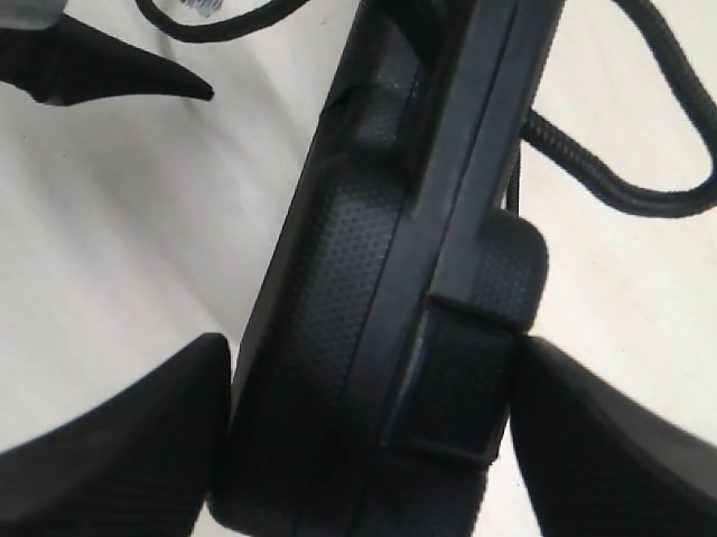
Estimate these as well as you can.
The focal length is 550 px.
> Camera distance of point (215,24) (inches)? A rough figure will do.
about 10in
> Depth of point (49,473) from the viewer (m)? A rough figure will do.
about 0.06m
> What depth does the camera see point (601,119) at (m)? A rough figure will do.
about 0.37m
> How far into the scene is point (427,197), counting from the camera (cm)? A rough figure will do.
about 10cm
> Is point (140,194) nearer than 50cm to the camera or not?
yes
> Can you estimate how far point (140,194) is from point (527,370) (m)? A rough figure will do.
about 0.27m
